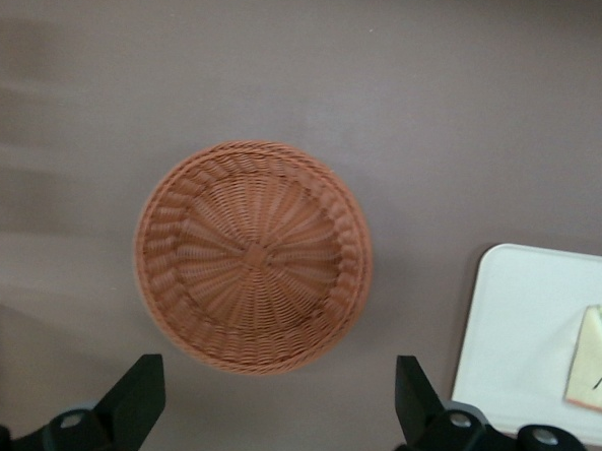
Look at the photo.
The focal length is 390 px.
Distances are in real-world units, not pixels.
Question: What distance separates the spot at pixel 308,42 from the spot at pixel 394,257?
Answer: about 30.0cm

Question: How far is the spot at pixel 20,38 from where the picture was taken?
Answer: about 52.1cm

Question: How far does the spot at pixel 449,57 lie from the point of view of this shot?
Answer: about 49.6cm

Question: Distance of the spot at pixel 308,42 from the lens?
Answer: about 50.3cm

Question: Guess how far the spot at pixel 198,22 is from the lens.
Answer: about 50.7cm

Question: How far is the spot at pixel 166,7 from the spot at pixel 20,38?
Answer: about 19.4cm

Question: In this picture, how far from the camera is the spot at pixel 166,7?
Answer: about 50.7cm

